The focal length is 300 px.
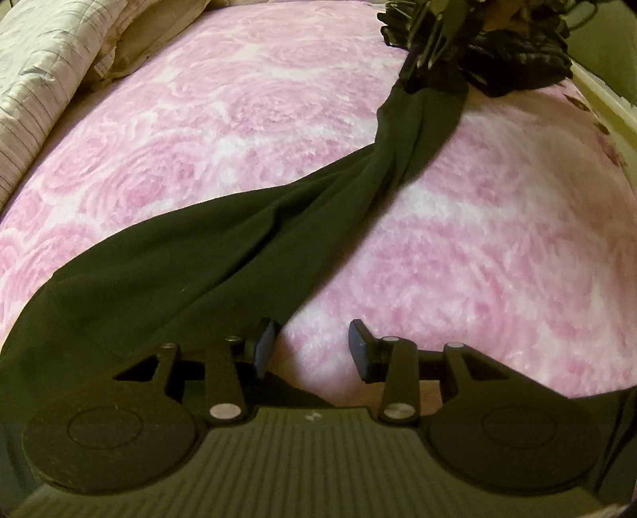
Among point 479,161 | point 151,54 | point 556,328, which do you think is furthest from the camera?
point 151,54

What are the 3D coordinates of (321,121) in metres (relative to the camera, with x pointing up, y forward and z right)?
(0.131, 0.246, 0.003)

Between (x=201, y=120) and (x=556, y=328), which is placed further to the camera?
(x=201, y=120)

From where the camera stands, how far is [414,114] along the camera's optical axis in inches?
9.14

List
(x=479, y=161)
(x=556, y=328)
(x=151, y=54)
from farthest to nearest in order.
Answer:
(x=151, y=54)
(x=479, y=161)
(x=556, y=328)

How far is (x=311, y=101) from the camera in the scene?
0.863 feet

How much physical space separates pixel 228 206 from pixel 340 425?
153 millimetres

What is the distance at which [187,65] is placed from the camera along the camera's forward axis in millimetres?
321

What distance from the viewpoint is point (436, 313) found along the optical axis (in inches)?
6.30

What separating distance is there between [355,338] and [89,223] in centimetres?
23.4

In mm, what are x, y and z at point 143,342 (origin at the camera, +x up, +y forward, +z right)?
(-46, 151, -104)

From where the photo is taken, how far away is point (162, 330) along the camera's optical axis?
6.04 inches

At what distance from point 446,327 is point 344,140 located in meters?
0.168

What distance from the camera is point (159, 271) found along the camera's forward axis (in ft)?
0.556

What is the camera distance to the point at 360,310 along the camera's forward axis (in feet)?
0.534

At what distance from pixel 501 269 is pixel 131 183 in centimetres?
30.2

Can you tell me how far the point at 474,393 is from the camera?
6.5cm

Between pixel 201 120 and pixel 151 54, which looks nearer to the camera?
pixel 201 120

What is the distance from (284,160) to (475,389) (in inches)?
8.13

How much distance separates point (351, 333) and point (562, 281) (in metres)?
0.168

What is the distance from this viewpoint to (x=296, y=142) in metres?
0.233

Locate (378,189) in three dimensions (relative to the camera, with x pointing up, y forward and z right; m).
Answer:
(0.053, 0.194, 0.041)

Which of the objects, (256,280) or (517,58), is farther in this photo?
(517,58)
